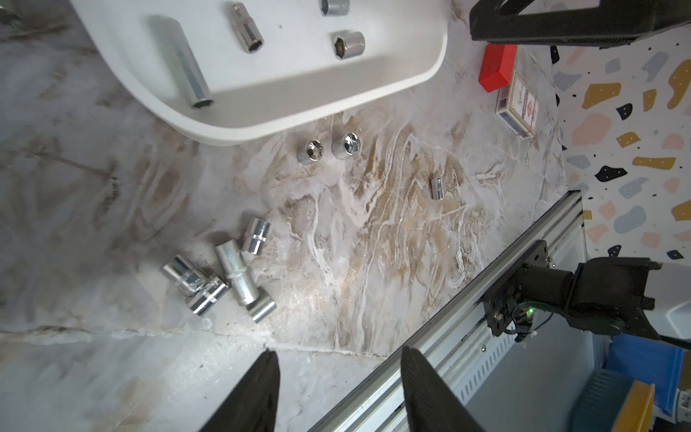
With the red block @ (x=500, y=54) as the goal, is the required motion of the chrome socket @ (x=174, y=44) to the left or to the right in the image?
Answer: right
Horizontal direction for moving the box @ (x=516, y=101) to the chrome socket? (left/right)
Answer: left
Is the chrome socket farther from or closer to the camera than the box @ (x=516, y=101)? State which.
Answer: closer
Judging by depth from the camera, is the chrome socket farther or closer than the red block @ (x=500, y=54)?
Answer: closer
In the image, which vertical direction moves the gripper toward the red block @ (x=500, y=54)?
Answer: up
